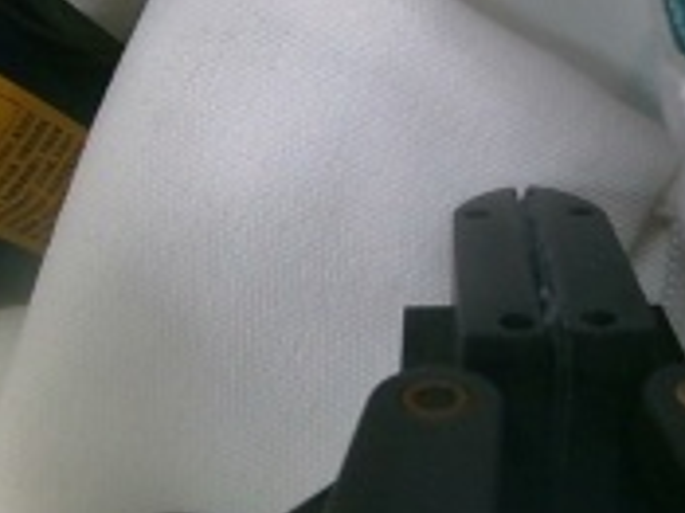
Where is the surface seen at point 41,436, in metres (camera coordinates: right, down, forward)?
(-0.035, 0.021, 0.106)

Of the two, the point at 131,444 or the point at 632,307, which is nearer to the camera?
the point at 632,307

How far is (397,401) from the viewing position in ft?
0.232

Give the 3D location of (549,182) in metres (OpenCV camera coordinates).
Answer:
(0.029, -0.010, 0.114)

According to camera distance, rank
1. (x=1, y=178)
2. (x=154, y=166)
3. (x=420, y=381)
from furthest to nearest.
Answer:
(x=1, y=178) > (x=154, y=166) > (x=420, y=381)

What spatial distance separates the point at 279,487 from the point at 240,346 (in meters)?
0.018

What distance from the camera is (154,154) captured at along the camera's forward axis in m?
0.105

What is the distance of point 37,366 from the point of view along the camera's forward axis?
0.106 meters

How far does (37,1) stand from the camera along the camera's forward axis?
0.436 ft

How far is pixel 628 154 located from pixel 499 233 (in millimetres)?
31

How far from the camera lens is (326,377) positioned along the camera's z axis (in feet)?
0.361

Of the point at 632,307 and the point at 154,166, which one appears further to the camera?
the point at 154,166

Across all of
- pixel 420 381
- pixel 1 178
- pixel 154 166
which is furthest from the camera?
pixel 1 178

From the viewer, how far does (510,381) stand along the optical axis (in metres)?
0.078

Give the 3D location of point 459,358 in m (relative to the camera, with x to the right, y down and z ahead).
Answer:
(0.011, 0.010, 0.081)

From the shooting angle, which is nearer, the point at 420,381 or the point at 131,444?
the point at 420,381

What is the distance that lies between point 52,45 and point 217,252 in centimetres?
5.0

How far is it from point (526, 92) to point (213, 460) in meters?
0.063

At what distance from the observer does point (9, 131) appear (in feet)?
0.420

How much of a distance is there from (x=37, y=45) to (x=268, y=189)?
4.9cm

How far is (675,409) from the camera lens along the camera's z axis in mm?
67

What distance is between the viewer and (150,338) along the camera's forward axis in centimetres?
10.7

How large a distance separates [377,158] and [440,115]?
11mm
